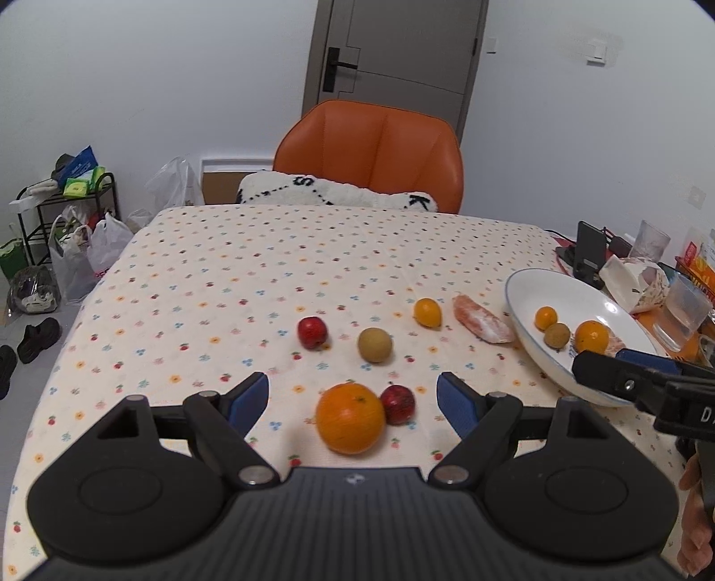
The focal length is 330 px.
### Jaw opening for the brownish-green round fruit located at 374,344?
2.7 cm

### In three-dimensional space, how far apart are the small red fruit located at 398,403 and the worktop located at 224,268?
22.8 cm

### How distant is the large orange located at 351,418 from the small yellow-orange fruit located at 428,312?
14.4 cm

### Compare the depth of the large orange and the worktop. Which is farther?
the worktop

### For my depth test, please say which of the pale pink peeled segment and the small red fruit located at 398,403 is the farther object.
the pale pink peeled segment

